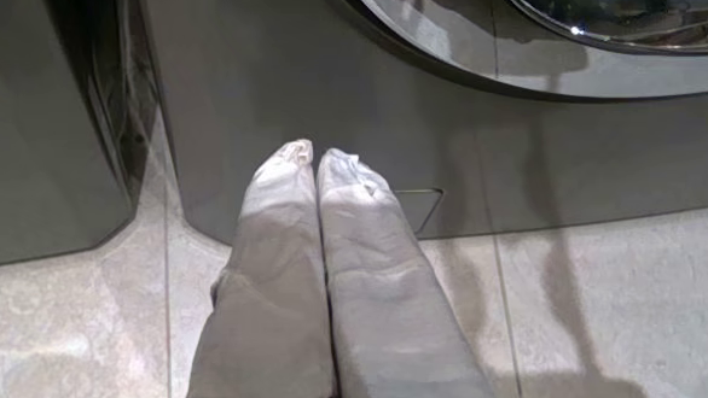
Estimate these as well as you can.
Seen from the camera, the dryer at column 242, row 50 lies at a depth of 18.8 in.
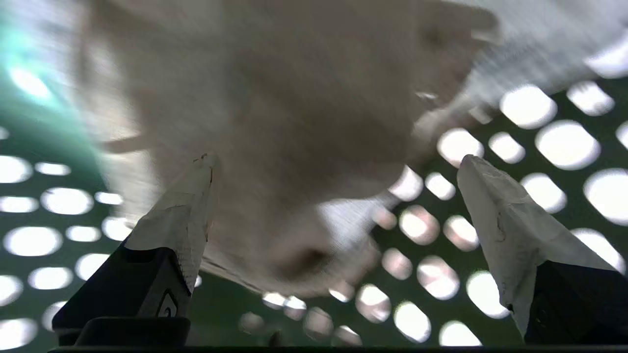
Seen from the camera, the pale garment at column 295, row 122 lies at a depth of 6.5 in.
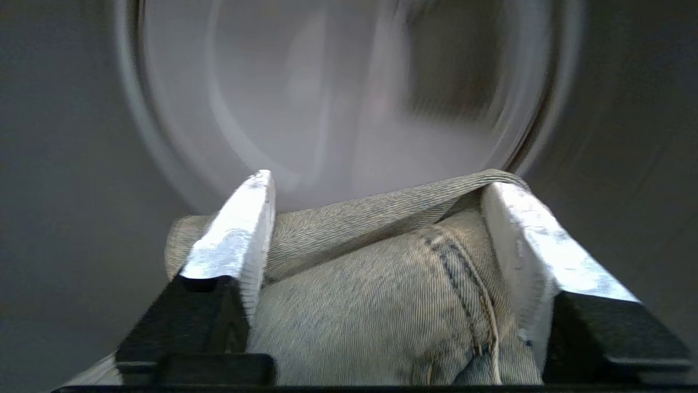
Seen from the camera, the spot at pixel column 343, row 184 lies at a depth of 24.3 in.
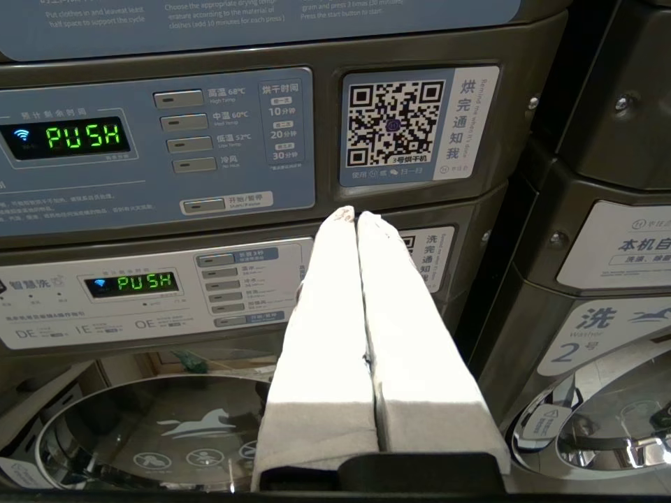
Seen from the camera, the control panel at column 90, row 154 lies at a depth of 11.2 in.
